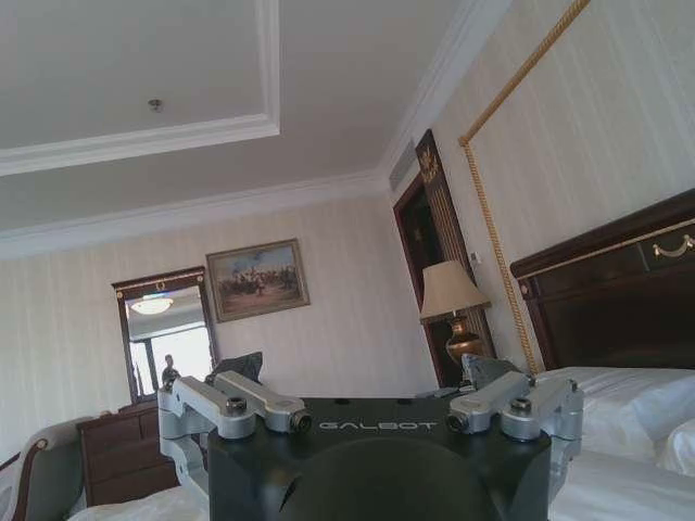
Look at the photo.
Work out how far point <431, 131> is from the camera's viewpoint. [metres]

It's about 2.90 m away.

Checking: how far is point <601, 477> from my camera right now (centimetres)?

Maybe 72 cm.

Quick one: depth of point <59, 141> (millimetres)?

It's about 2647 mm away.

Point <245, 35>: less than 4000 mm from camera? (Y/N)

Y.

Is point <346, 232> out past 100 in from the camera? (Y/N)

Y.

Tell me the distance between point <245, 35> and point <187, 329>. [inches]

It's about 92 in.

